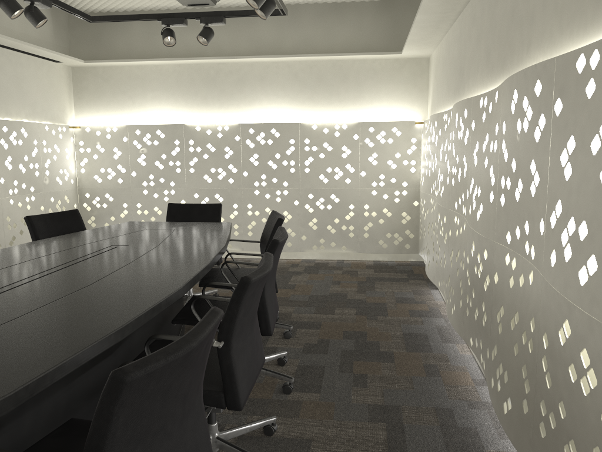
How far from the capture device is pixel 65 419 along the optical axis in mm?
1695

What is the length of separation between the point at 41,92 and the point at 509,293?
4711mm

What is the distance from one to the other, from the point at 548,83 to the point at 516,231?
0.59 metres

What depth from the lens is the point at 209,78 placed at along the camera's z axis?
5.35 meters

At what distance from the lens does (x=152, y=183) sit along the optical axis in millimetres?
5588

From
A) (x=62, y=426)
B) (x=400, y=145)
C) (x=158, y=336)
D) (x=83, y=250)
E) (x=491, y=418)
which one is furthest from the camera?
(x=400, y=145)

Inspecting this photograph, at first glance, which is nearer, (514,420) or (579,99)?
(579,99)

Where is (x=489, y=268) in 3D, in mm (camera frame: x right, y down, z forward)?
(820, 183, 2269)

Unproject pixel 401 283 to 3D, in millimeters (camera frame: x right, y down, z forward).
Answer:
(865, 497, 4472)

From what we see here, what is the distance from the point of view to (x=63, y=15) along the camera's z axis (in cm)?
536

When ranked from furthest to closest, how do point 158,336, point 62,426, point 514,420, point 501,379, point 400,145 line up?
1. point 400,145
2. point 501,379
3. point 514,420
4. point 158,336
5. point 62,426

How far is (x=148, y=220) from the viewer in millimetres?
5503

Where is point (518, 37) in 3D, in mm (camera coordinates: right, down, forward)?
(889, -769, 2127)

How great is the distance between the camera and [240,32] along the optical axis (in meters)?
5.25

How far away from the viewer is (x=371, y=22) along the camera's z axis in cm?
509

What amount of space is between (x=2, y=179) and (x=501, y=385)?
4267mm

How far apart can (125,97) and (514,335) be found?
477 centimetres

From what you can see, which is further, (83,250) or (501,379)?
(83,250)

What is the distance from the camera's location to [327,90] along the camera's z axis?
17.2 feet

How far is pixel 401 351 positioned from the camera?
2.99m

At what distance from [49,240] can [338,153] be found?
2985 mm

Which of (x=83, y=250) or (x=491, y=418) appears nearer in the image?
(x=491, y=418)

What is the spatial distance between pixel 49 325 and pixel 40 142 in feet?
13.0
